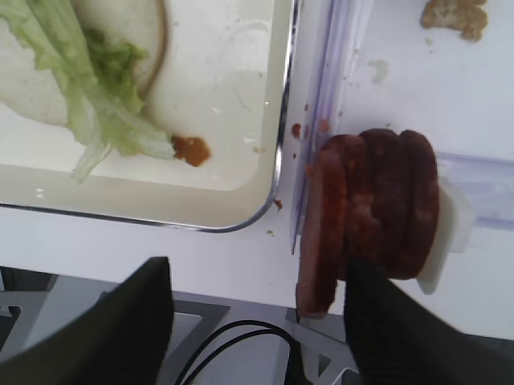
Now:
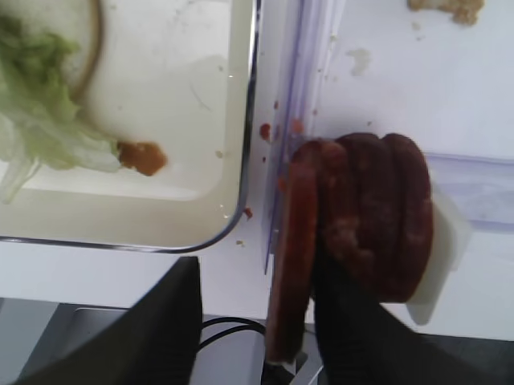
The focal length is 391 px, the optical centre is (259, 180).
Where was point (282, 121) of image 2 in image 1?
[311, 121]
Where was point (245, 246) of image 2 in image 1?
[274, 236]
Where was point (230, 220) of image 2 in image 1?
[264, 203]
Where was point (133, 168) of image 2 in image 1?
[183, 158]
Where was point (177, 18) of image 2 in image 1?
[227, 33]
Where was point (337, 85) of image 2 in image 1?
[360, 91]
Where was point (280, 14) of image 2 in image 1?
[312, 30]
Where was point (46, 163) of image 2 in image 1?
[116, 148]
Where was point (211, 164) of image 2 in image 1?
[248, 157]
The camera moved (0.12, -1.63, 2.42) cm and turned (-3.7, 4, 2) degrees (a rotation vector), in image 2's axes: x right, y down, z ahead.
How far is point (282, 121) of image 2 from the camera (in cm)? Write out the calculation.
Same point in image 1: (311, 121)
Lens distortion: small
With the camera's turn undone = (311, 121) rotated by (3.7, -4, -2) degrees = (281, 94)
Shift in y = 94 - 121 = -27 px
Pixels from centre = 94 - 180 = -86 px
Depth = (focal length * move down - pixels from centre * move ahead) / shift = (391 * (-1.63) - (-86) * 2.42) / (-27) = (-637.33 - (-208.12)) / (-27) = -429.21 / (-27) = 15.9 cm
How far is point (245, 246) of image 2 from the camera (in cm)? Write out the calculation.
Same point in image 1: (274, 236)
Lens distortion: small
With the camera's turn undone = (274, 236) rotated by (3.7, -4, -2) degrees = (248, 210)
Shift in y = 210 - 246 = -36 px
Pixels from centre = 210 - 180 = 30 px
Depth = (focal length * move down - pixels from centre * move ahead) / shift = (391 * (-1.63) - 30 * 2.42) / (-36) = (-637.33 - 72.6) / (-36) = -709.93 / (-36) = 19.7 cm
